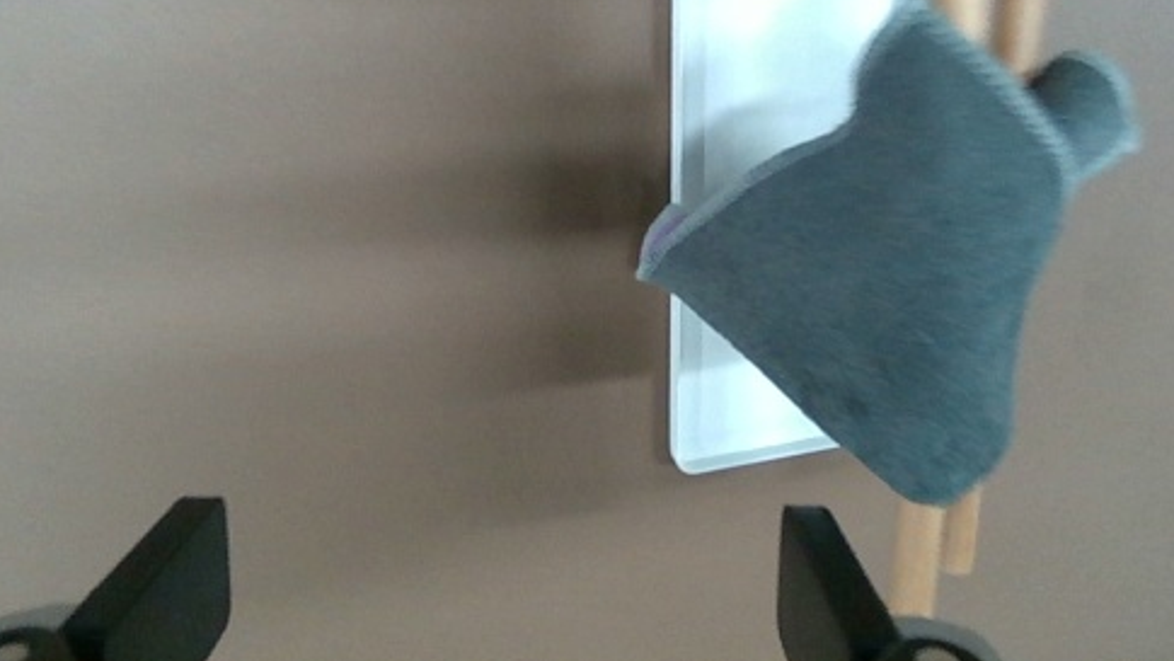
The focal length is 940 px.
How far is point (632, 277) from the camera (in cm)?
39.9
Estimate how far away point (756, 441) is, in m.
0.437
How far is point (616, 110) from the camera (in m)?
0.377
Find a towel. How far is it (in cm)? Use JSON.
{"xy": [867, 265], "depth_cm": 28.1}
